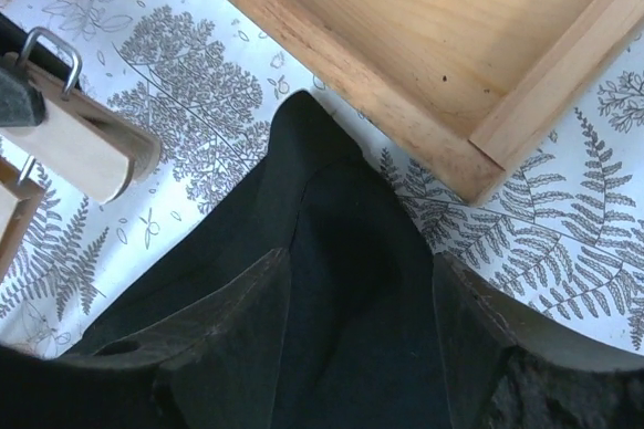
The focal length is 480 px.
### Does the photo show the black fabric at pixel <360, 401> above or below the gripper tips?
In the photo, the black fabric at pixel <360, 401> is below the gripper tips.

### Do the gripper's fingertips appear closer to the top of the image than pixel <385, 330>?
Yes.

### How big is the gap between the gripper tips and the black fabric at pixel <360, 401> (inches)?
Close to 3in.

